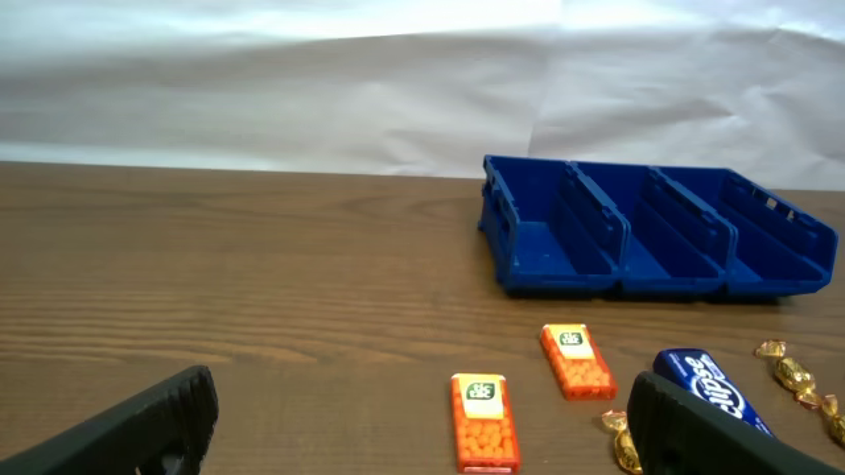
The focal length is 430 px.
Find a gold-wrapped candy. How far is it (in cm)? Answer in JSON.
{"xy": [796, 378], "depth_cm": 32.1}
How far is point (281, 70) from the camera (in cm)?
53.6
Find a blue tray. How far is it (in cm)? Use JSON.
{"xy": [708, 238], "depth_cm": 39.4}
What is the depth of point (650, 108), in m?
0.59
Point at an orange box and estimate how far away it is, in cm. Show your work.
Location: (485, 430)
Edge pixels: (455, 426), (513, 420)
Size in pixels = √((513 − 455)² + (426 − 420)²) = 58 px
Real size ≈ 3.7 cm
Distance = focal length × real size / size in pixels = 430 × 3.7 / 58 = 27.4 cm
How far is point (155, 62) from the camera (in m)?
0.52
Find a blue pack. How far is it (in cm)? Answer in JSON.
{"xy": [684, 364], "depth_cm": 30.7}
